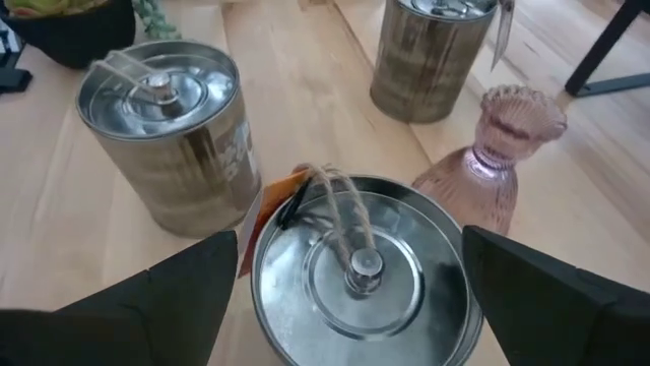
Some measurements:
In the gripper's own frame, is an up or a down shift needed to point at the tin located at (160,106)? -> In the gripper's frame, pointing straight at the tin located at (160,106) requires the gripper to move up.
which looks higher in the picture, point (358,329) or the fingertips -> The fingertips are higher in the picture.
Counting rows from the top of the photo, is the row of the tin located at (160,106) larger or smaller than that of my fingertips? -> The row number is smaller for the tin located at (160,106).
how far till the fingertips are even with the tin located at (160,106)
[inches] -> Projected onto the approach axis, the distance from the fingertips to the tin located at (160,106) comes to 2.5 inches.
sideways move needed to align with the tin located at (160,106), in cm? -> The left/right gap between the gripper fingers and the tin located at (160,106) measures 8.8 centimetres to the left.
